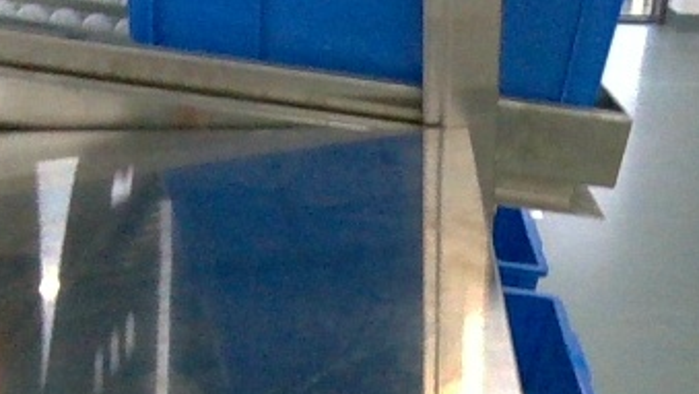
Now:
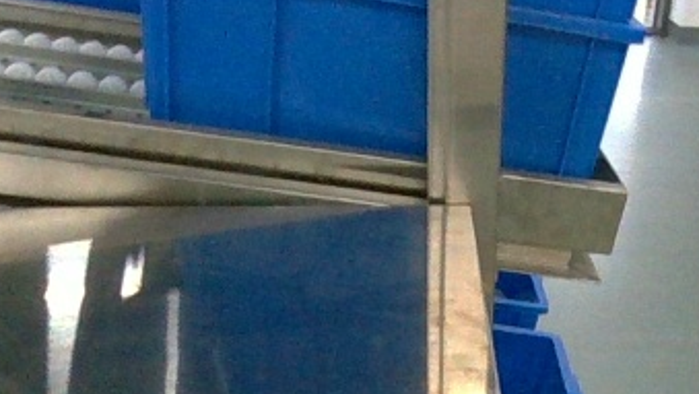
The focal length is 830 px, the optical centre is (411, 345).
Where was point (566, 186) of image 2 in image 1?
[567, 114]
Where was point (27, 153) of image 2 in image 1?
[4, 75]
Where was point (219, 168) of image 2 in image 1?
[206, 93]
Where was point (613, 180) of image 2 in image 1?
[617, 110]
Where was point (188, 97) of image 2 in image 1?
[173, 19]
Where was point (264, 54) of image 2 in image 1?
out of view
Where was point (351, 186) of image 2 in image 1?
[344, 113]
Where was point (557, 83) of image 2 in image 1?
[559, 5]
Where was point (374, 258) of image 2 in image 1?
[367, 174]
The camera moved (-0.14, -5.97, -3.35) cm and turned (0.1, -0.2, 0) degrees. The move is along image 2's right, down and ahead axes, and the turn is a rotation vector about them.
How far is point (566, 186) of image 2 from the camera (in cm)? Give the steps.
Match in image 1: (567, 114)
Lens distortion: small
Corrected for the turn = (567, 114) rotated by (-0.1, 0.2, 0) degrees = (570, 115)
Parallax in y = 115 - 186 = -71 px
Pixels from centre = 115 - 345 = -230 px
Depth = (focal length × move down - pixels from centre × move ahead) / parallax = (830 × (-5.97) - (-230) × (-3.35)) / (-71) = (-4955.1 - 770.5) / (-71) = -5725.6 / (-71) = 80.6 cm
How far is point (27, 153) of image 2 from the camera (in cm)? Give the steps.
Match in image 1: (4, 75)
Lens distortion: small
Corrected for the turn = (4, 75) rotated by (-0.1, 0.2, 0) degrees = (8, 77)
Parallax in y = 77 - 153 = -76 px
Pixels from centre = 77 - 345 = -268 px
Depth = (focal length × move down - pixels from centre × move ahead) / parallax = (830 × (-5.97) - (-268) × (-3.35)) / (-76) = (-4955.1 - 897.8) / (-76) = -5852.9 / (-76) = 77.0 cm
